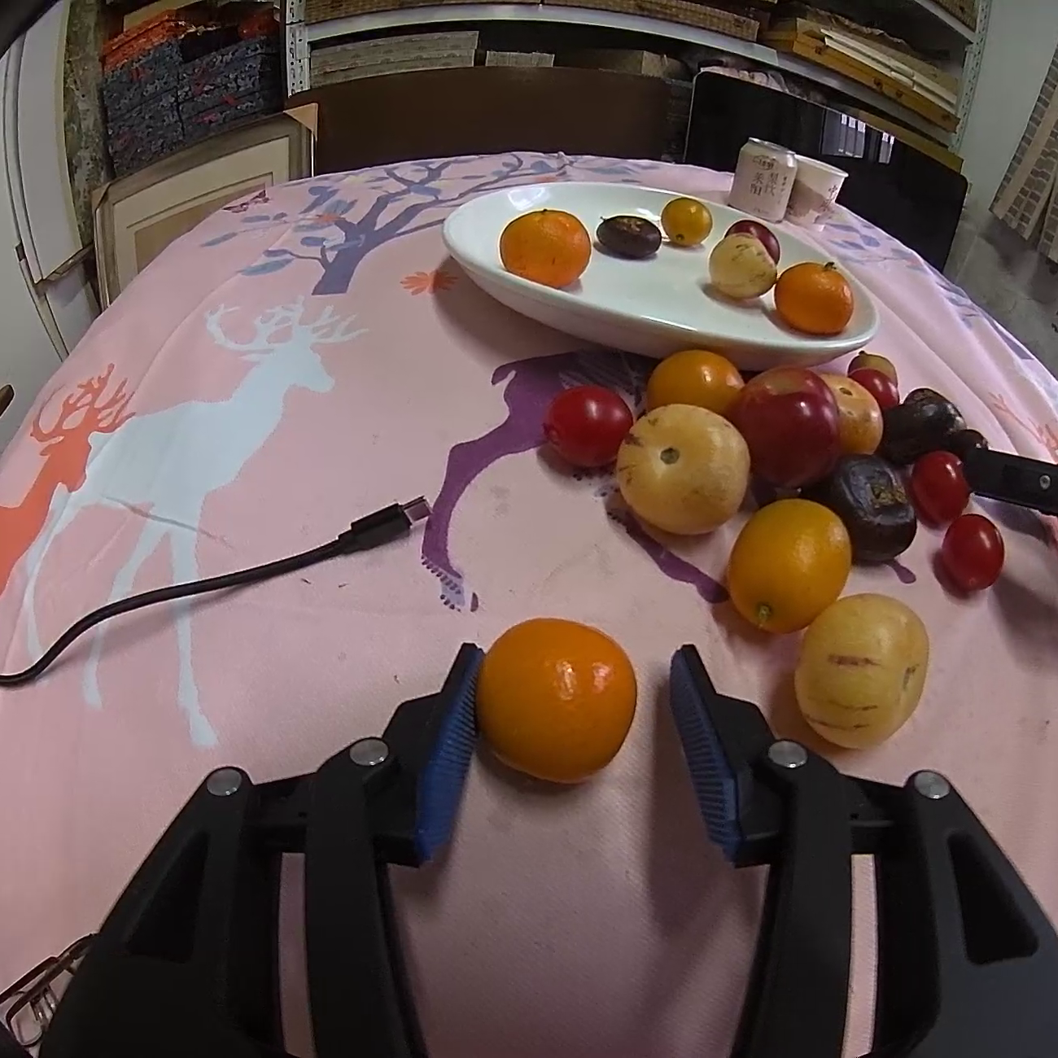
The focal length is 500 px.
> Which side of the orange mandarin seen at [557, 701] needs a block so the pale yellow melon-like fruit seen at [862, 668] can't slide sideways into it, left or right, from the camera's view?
right
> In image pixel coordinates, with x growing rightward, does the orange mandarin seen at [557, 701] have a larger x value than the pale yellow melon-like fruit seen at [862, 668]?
no
